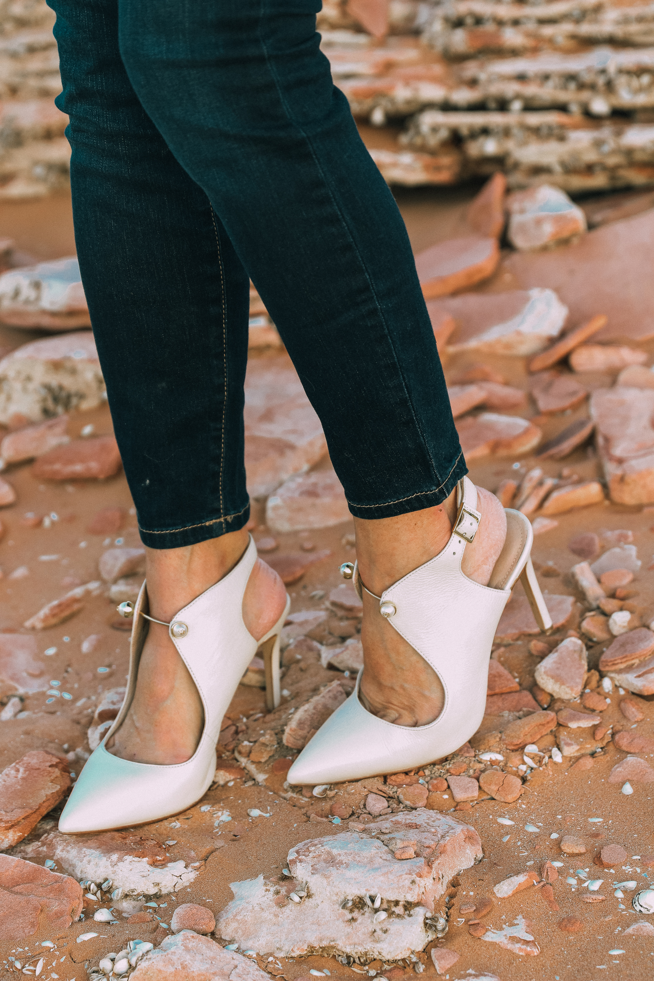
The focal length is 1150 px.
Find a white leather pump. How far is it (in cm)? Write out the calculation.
Pixel: (441, 642)
Edges: (329, 783), (521, 515)
Size in the image = sqrt((521 - 329)^2 + (783 - 515)^2) = 330 px
Physical size: about 23.1 cm
Distance = focal length * physical size / size in the image = 1150 * 23.1 / 330 = 80.5 cm
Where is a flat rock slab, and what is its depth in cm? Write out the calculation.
Pixel: (349, 885)
Edges: (224, 938), (480, 844)
Size in the image = sqrt((480 - 224)^2 + (938 - 844)^2) = 273 px
Physical size: about 16.9 cm
Distance = focal length * physical size / size in the image = 1150 * 16.9 / 273 = 71.2 cm
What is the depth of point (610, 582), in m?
0.97
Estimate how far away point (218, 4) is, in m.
0.64
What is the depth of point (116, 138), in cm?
76.1
